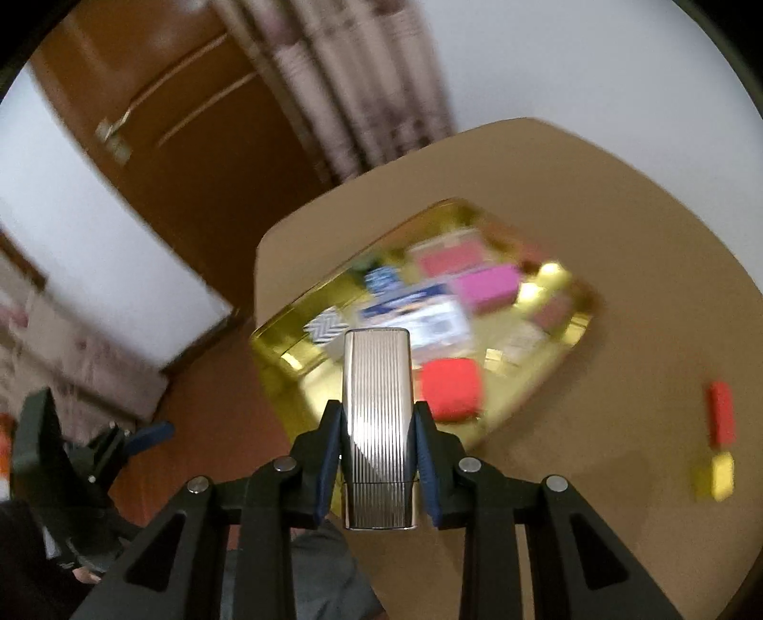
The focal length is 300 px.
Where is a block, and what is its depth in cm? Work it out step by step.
Pixel: (451, 384)
Edge pixels: (450, 358), (452, 422)
Size in pixels = √((452 - 450)² + (422 - 358)²) = 64 px
Actual size ≈ 4.8 cm
Depth = focal length × actual size / size in pixels = 300 × 4.8 / 64 = 22.5 cm
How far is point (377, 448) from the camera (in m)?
0.10
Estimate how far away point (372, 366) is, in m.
0.11
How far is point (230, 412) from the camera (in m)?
1.01
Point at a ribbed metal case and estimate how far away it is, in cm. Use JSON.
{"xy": [377, 392], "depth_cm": 10.9}
